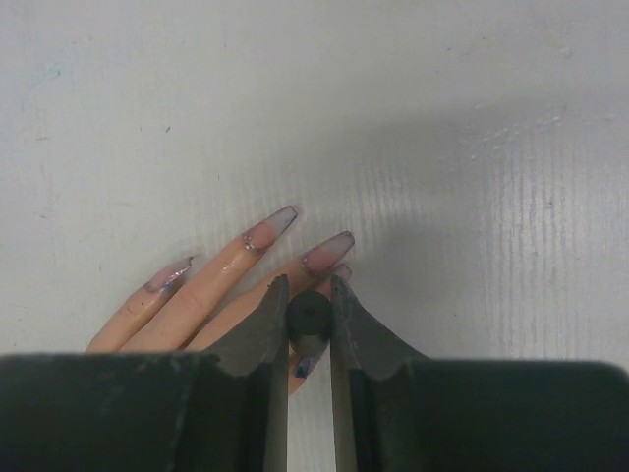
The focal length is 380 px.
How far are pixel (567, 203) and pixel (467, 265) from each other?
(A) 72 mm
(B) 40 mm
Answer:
B
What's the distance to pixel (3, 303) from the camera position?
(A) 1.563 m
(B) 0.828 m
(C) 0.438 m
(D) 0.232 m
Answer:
D
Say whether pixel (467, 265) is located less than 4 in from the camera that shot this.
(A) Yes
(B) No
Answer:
B
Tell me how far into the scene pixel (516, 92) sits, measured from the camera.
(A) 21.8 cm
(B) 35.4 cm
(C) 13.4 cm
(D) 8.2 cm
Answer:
C
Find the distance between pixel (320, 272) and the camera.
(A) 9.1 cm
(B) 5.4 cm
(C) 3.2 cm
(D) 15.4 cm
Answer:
D
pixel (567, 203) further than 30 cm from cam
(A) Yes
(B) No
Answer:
B
